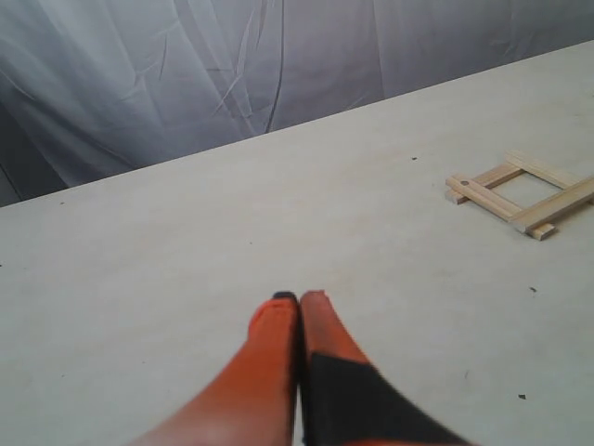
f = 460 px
**Question:** Which is the more faraway one, the surface at column 485, row 22 or the surface at column 415, row 257?
[A] the surface at column 415, row 257
[B] the surface at column 485, row 22
**Answer:** B

**Question:** Relative to the camera, is the surface at column 564, row 224 farther off than the surface at column 473, row 105?
[A] Yes
[B] No
**Answer:** B

**Question:** how far away is the surface at column 215, row 423 from the surface at column 415, row 257
[A] 363mm
[B] 655mm
[C] 202mm
[D] 1181mm
**Answer:** A

